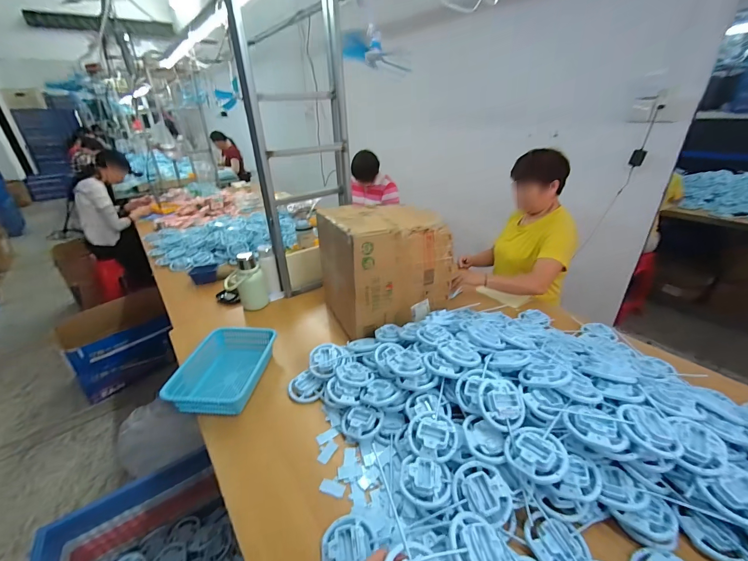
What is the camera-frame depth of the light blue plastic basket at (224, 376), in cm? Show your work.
Edges: (159, 396), (276, 333)
True span across the line of sight ≈ 38.9 cm
Apparent span = √((276 − 159)² + (396 − 333)²) = 133 px
Focal length ≈ 320 px
Depth = focal length × true span / apparent span = 320 × 38.9 / 133 = 93.6 cm
